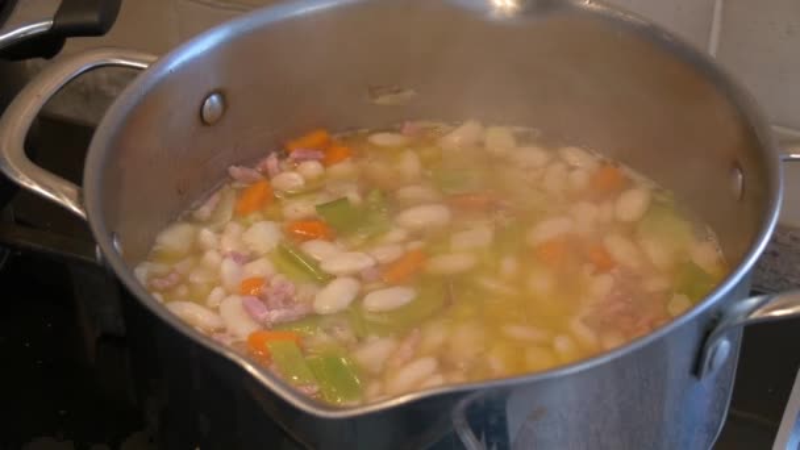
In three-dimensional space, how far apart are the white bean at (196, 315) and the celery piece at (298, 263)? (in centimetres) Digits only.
4.6
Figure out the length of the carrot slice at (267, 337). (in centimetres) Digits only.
1.8
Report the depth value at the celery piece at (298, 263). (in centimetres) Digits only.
55.7
